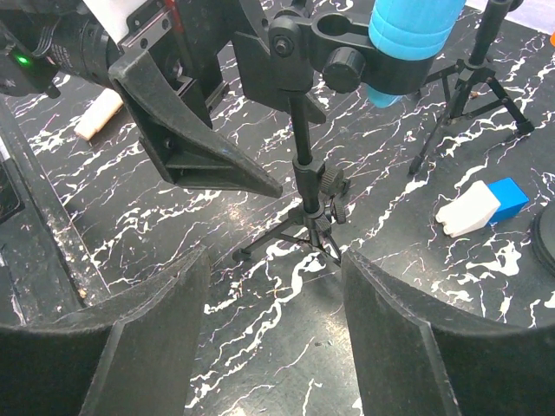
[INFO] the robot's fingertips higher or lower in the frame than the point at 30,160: lower
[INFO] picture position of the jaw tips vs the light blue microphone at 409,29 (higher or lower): lower
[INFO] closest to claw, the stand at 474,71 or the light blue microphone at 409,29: the light blue microphone
